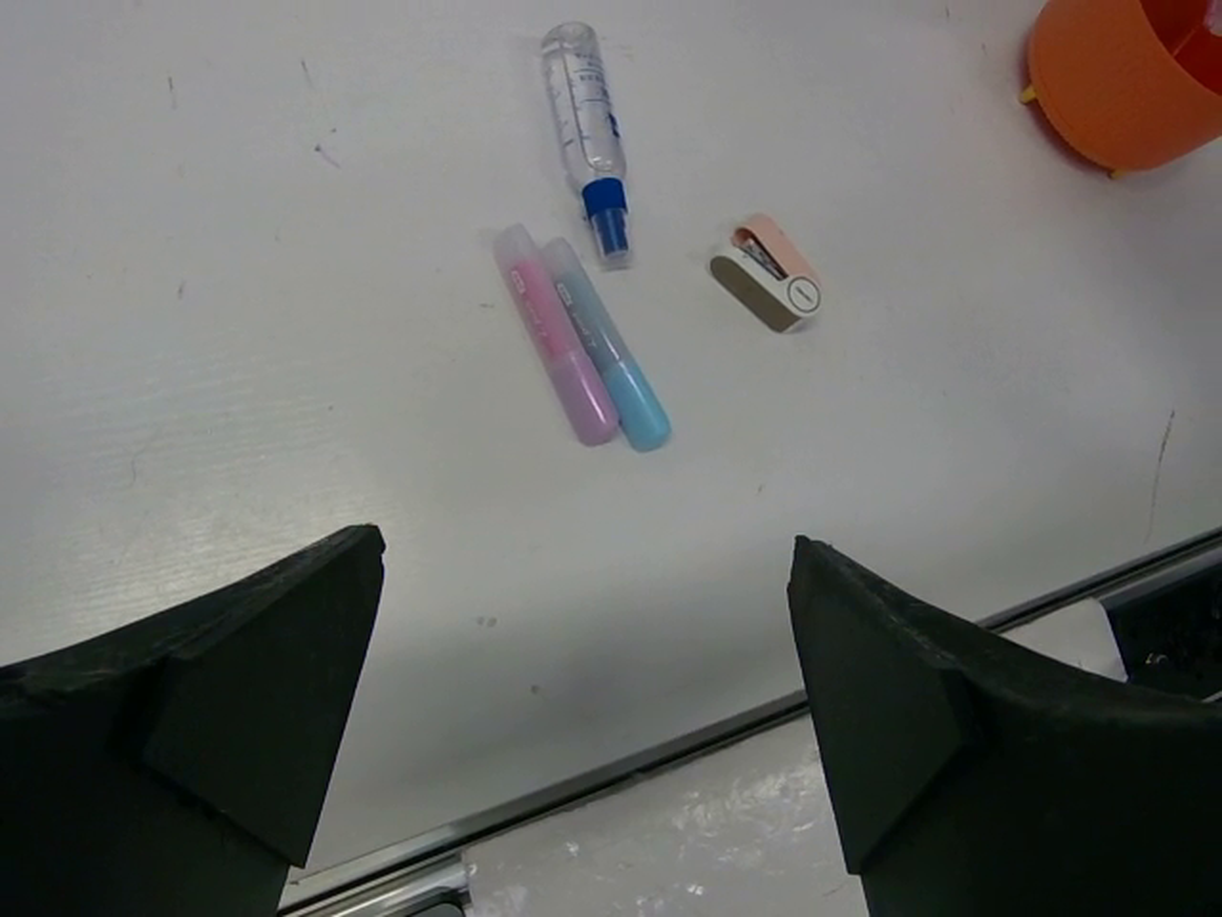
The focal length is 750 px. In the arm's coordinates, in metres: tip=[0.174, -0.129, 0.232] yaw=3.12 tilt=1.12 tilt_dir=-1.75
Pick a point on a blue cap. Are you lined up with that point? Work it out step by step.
Blue cap: pixel (604, 195)
Where the gripper would land if lowered straight down: (458, 595)
Error right in the image ≈ 0.063 m
Error up in the image ≈ 0.206 m
Image right, in the arm's axes = (cos(yaw), sin(yaw)) = (cos(3.12), sin(3.12)) = (-1.000, 0.022)
Image up, in the arm's axes = (-sin(yaw), cos(yaw)) = (-0.022, -1.000)
Move = error right × image right + error up × image up = 0.063 × (-1.000, 0.022) + 0.206 × (-0.022, -1.000) = (-0.068, -0.205) m
Goal = tip + move = (0.174, -0.129) + (-0.068, -0.205) = (0.106, -0.334) m
Length of the move = √((-0.068)² + (-0.205)²) = 0.216 m
Lined up (within 0.02 m)? 0.216 ≥ 0.02, so no
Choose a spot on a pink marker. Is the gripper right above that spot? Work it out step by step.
Pink marker: pixel (587, 402)
Where the gripper would land if lowered straight down: (458, 595)
Error right in the image ≈ 0.057 m
Error up in the image ≈ 0.096 m
Image right, in the arm's axes = (cos(yaw), sin(yaw)) = (cos(3.12), sin(3.12)) = (-1.000, 0.022)
Image up, in the arm's axes = (-sin(yaw), cos(yaw)) = (-0.022, -1.000)
Move = error right × image right + error up × image up = 0.057 × (-1.000, 0.022) + 0.096 × (-0.022, -1.000) = (-0.059, -0.095) m
Goal = tip + move = (0.174, -0.129) + (-0.059, -0.095) = (0.115, -0.224) m
Length of the move = √((-0.059)² + (-0.095)²) = 0.112 m
Lined up (within 0.02 m)? 0.112 ≥ 0.02, so no
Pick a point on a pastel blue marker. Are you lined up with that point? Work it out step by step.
Pastel blue marker: pixel (642, 419)
Where the gripper would land if lowered straight down: (458, 595)
Error right in the image ≈ 0.087 m
Error up in the image ≈ 0.090 m
Image right, in the arm's axes = (cos(yaw), sin(yaw)) = (cos(3.12), sin(3.12)) = (-1.000, 0.022)
Image up, in the arm's axes = (-sin(yaw), cos(yaw)) = (-0.022, -1.000)
Move = error right × image right + error up × image up = 0.087 × (-1.000, 0.022) + 0.090 × (-0.022, -1.000) = (-0.089, -0.088) m
Goal = tip + move = (0.174, -0.129) + (-0.089, -0.088) = (0.085, -0.217) m
Length of the move = √((-0.089)² + (-0.088)²) = 0.125 m
Lined up (within 0.02 m)? 0.125 ≥ 0.02, so no
